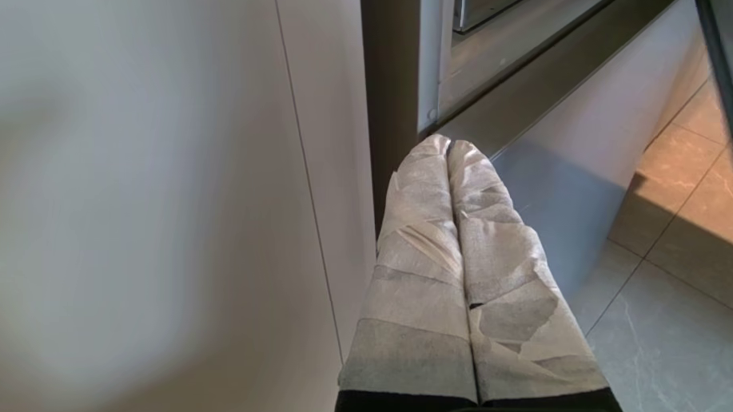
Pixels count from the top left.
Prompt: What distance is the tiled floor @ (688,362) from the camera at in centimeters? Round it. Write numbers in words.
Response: One hundred eleven centimetres

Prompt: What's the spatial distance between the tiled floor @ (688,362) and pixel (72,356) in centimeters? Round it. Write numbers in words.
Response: One hundred twenty-one centimetres

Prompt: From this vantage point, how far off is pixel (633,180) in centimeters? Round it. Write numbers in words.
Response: One hundred forty-five centimetres

